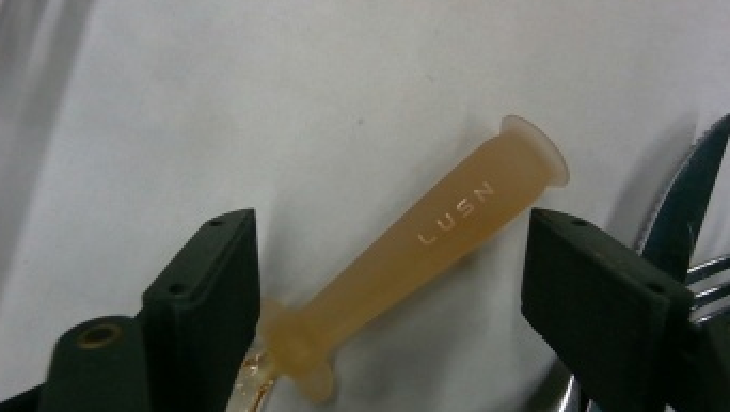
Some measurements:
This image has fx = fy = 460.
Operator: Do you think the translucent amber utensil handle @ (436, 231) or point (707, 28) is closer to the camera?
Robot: It looks like the translucent amber utensil handle @ (436, 231) is nearer.
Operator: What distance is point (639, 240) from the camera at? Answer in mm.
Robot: The camera is 117 mm from point (639, 240).
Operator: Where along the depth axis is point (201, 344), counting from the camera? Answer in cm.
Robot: Around 6.3 cm.
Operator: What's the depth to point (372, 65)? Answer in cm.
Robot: Depth: 12.0 cm.
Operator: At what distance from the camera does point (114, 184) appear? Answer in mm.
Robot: The camera is 115 mm from point (114, 184).
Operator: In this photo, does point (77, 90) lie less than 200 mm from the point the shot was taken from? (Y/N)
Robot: Y
